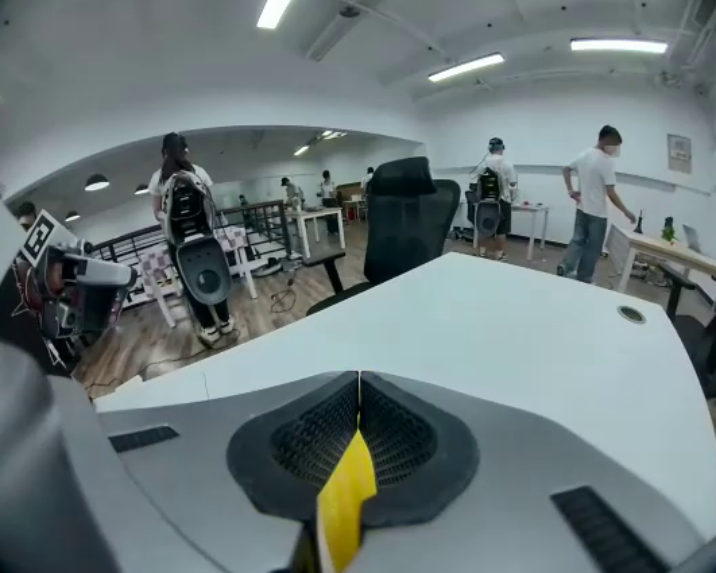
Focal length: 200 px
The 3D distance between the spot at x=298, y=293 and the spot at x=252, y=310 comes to 51 centimetres.
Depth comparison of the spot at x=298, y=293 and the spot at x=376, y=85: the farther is the spot at x=376, y=85.
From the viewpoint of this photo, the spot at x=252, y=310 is 192 centimetres away.
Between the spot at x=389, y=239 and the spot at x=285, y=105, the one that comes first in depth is the spot at x=389, y=239.
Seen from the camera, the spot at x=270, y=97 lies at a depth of 227 centimetres.
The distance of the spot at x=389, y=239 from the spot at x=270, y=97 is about 331 centimetres.
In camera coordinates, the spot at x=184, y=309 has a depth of 203 centimetres.
